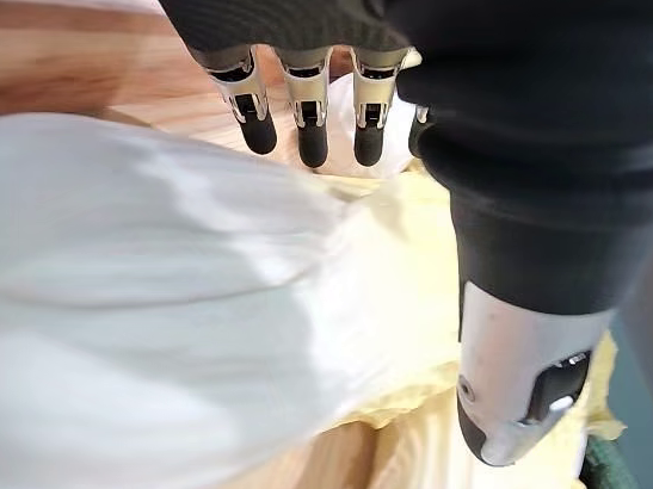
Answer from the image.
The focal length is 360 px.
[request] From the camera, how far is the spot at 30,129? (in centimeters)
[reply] Its depth is about 15.5 centimeters.
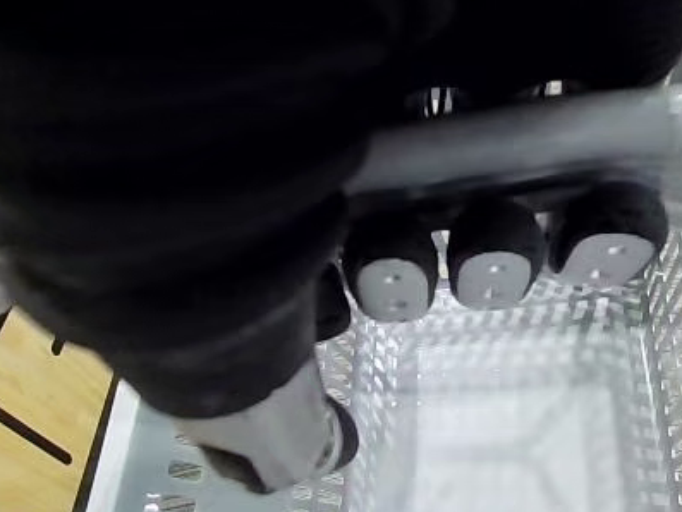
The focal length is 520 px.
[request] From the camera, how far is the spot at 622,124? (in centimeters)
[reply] Its depth is about 7.5 centimeters.
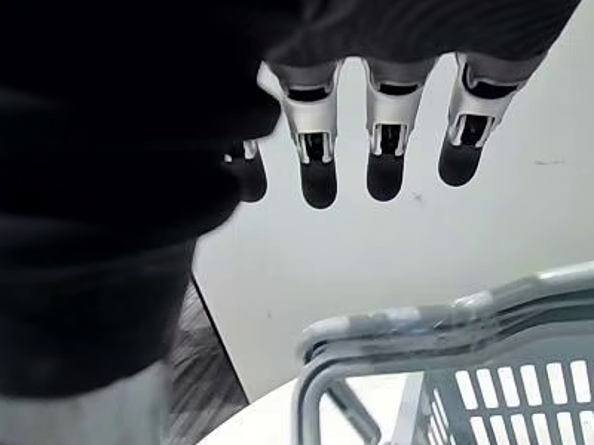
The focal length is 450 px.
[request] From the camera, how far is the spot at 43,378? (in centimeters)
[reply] Its depth is about 6.1 centimeters.
